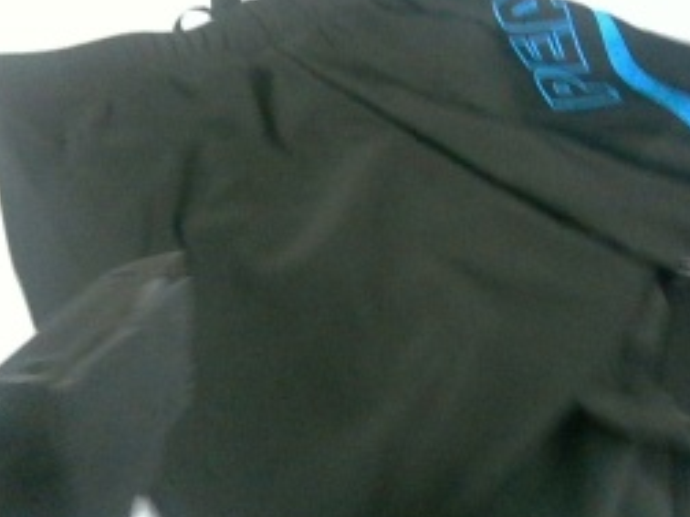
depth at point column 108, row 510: 67 mm.
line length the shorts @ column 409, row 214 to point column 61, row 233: 137 mm.
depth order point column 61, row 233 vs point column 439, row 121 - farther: Point column 439, row 121.
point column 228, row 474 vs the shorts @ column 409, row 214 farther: The shorts @ column 409, row 214.
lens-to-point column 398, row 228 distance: 242 mm.
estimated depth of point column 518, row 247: 240 mm.
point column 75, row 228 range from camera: 236 mm.
